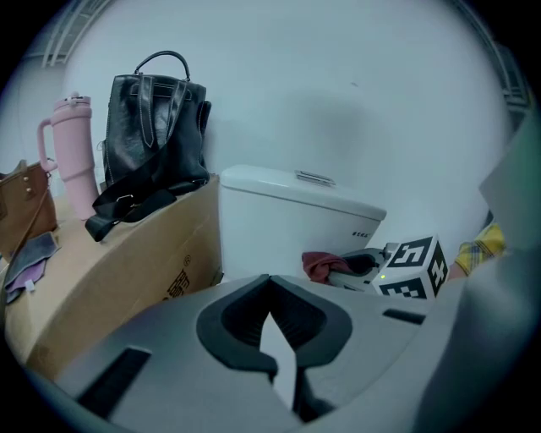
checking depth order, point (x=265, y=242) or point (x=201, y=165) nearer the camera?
point (x=265, y=242)

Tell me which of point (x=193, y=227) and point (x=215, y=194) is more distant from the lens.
point (x=215, y=194)

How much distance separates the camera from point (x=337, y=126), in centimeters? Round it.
32

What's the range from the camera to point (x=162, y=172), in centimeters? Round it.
22

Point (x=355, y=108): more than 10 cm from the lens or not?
Yes.

